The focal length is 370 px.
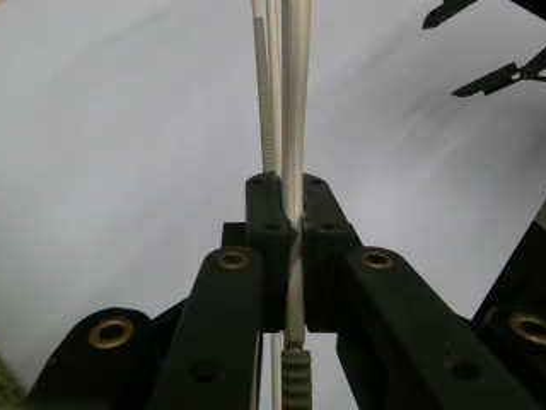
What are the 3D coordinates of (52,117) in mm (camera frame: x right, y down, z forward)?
(-176, -70, 287)

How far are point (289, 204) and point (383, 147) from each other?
263 millimetres

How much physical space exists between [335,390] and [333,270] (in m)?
0.189

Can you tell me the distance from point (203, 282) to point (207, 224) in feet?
0.683

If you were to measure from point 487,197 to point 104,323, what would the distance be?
349 millimetres

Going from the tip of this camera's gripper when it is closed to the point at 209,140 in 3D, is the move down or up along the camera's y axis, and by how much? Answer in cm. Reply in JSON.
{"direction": "up", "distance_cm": 4.8}

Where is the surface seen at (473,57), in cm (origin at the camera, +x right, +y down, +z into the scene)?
(21.8, -16.1, 40.9)

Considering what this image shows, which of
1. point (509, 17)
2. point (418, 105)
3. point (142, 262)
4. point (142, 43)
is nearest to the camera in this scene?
point (142, 262)

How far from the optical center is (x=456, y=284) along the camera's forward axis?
0.955 feet

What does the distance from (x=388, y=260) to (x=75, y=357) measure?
59 millimetres

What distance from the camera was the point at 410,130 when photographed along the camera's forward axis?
0.348 m

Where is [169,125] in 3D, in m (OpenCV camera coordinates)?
(-0.085, -0.066, 0.303)

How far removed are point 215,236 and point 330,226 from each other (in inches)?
7.56

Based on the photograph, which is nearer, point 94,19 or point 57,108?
point 57,108

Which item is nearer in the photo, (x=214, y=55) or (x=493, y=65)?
(x=214, y=55)

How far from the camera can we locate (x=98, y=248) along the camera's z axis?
251 millimetres

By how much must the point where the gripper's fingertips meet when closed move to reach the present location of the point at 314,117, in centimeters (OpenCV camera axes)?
(3.6, -7.4, 22.6)

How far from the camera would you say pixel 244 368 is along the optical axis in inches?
2.00

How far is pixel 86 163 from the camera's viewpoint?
27.6cm

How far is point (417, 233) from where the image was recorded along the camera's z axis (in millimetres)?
304

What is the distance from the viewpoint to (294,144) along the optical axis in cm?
8.9

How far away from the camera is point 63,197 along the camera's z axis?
0.860 ft

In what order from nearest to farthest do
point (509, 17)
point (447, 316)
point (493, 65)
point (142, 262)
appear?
point (447, 316) < point (142, 262) < point (493, 65) < point (509, 17)

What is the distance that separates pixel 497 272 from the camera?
30.2cm

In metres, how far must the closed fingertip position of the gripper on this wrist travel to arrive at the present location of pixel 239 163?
0.197

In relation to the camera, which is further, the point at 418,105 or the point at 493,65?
the point at 493,65

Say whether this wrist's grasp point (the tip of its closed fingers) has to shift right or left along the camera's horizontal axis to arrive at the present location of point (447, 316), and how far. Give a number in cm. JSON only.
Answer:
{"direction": "right", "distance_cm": 2.7}
